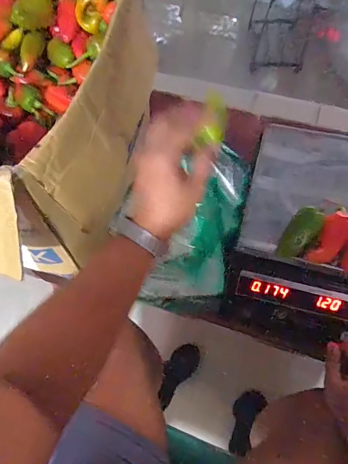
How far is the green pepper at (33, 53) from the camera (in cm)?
54.3
